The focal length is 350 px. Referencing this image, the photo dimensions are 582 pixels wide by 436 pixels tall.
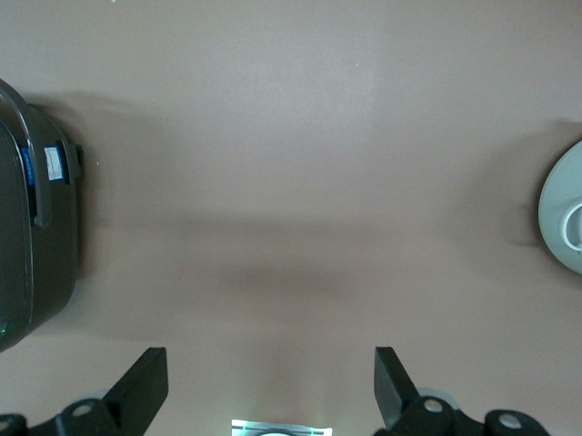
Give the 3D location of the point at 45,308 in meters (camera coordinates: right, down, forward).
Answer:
(-0.360, 0.126, 0.508)

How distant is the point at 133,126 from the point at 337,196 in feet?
1.138

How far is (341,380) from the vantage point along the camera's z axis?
25.86 inches

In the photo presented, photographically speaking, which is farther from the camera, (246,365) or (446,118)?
(246,365)

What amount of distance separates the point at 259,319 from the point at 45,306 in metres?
0.328

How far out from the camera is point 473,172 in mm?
571

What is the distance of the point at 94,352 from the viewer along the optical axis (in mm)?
648

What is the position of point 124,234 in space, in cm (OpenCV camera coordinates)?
(-28.9, 2.2, 59.8)

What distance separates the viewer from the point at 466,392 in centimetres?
66.2

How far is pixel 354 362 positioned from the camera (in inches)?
25.53

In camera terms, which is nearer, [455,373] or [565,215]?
[565,215]

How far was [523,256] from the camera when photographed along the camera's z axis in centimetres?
60.2

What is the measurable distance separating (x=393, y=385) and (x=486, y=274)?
576mm

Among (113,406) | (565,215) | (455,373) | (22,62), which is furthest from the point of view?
(455,373)

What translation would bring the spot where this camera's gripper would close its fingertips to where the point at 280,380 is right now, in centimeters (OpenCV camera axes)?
(-1.5, 23.4, 49.4)

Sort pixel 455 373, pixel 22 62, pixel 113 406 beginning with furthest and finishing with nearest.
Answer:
1. pixel 455 373
2. pixel 22 62
3. pixel 113 406

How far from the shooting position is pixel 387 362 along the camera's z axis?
135mm

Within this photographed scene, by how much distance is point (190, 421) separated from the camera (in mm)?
680

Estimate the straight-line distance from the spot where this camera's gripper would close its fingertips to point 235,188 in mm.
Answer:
439

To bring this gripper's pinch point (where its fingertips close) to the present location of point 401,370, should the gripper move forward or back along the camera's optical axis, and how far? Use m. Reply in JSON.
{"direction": "back", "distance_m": 0.035}

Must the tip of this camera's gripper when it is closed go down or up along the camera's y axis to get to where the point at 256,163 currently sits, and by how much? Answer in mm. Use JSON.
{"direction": "up", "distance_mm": 157}

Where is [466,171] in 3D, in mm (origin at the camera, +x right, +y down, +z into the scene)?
(280, -83, 571)

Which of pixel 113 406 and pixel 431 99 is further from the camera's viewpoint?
pixel 431 99

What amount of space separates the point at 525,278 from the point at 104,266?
2.412 feet

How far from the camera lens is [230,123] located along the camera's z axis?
55.7 centimetres

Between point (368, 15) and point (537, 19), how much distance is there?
25.2 cm

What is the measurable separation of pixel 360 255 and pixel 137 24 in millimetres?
503
